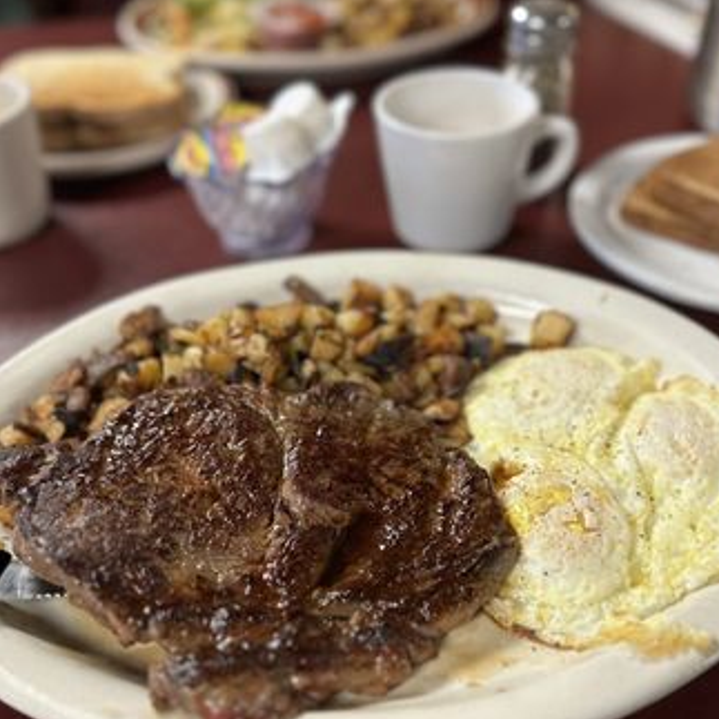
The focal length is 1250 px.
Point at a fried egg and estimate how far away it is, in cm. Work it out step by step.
Location: (622, 493)
Edge pixels: (490, 370), (715, 582)
Apparent size = sqrt((715 - 490)^2 + (582 - 370)^2) = 309 px
True size: about 11.1 cm
Depth = focal length * true size / apparent size = 1250 * 11.1 / 309 = 44.9 cm
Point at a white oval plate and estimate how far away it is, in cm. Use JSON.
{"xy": [473, 660], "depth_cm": 41.8}
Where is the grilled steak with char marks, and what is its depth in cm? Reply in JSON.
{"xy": [261, 544], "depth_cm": 42.7}
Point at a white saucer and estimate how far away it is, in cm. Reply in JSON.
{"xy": [715, 272], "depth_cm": 60.3}
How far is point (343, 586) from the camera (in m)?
0.423
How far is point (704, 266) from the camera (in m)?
0.609
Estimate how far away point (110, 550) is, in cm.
41.6
